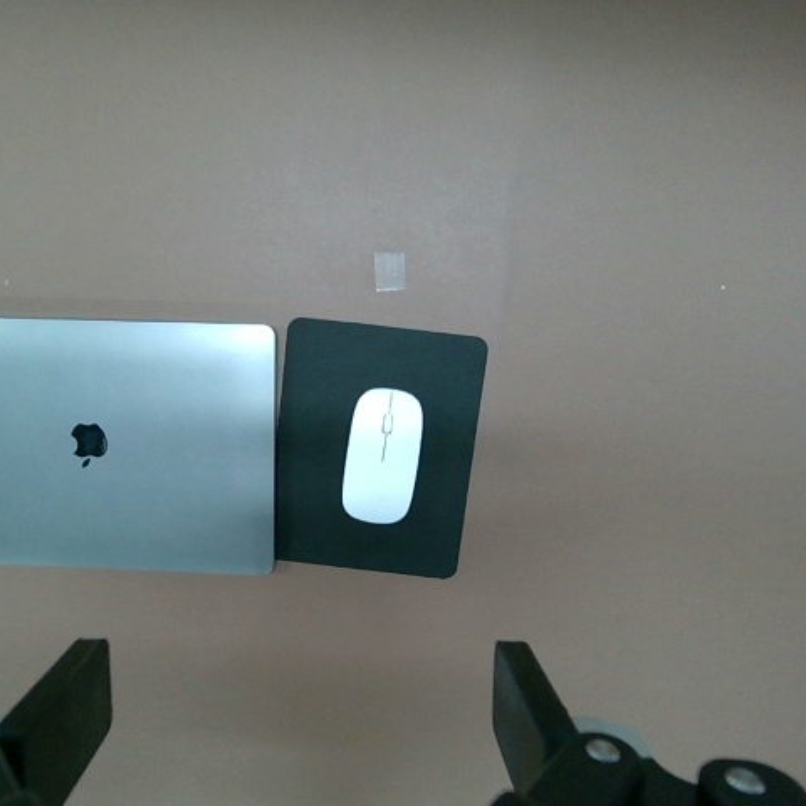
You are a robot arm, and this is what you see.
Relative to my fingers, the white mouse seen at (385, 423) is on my right.
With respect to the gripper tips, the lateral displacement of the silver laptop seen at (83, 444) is 8.2 in to the left.
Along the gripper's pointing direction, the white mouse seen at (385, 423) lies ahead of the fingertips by 14.8 in.
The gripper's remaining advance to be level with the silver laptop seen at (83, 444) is 14.8 in.
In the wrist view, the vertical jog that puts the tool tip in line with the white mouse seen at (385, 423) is 0.7 in up.
